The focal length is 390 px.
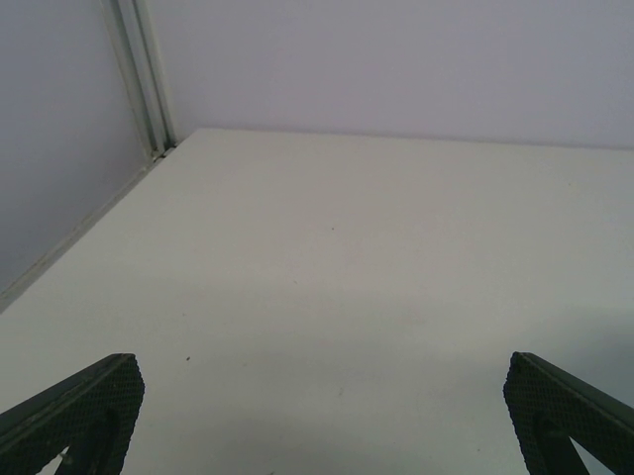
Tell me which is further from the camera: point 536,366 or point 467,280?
point 467,280

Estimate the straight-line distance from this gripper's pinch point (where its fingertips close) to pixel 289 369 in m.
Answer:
0.123

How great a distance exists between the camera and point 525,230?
309mm

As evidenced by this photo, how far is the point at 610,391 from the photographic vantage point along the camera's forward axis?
0.650 feet

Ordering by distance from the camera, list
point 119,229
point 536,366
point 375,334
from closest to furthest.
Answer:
point 536,366 < point 375,334 < point 119,229

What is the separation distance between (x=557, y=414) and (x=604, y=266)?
25.7cm

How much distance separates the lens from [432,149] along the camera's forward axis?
16.87 inches

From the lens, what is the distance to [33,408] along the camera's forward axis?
71 millimetres

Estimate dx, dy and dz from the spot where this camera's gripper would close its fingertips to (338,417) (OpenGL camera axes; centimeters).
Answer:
(1.0, -5.2, -9.5)

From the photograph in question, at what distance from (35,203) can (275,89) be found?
27.2 centimetres

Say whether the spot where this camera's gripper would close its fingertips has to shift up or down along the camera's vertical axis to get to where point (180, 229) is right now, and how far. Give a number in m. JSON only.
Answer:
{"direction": "up", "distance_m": 0.045}

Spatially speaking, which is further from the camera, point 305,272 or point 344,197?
point 344,197

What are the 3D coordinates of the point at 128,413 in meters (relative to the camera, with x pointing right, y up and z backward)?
(-0.045, -0.041, -0.092)

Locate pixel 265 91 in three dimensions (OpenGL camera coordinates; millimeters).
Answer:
(-58, 176, -454)

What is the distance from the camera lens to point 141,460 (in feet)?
0.576

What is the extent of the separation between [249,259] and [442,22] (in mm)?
304

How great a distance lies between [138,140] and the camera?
0.484 meters

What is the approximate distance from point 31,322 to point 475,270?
294mm

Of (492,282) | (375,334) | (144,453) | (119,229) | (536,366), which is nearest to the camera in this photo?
(536,366)

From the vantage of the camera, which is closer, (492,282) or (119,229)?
(492,282)

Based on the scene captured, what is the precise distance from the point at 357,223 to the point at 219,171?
16.4 centimetres

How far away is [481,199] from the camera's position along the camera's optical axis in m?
0.346

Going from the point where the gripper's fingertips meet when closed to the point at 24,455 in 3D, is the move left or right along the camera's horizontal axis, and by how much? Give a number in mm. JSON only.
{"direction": "left", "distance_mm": 48}

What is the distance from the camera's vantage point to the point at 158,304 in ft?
0.829

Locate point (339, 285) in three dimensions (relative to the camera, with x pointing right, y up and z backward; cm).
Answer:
(1.6, -3.0, -26.4)

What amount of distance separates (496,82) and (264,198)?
27.4 centimetres

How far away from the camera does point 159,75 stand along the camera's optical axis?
18.16 inches
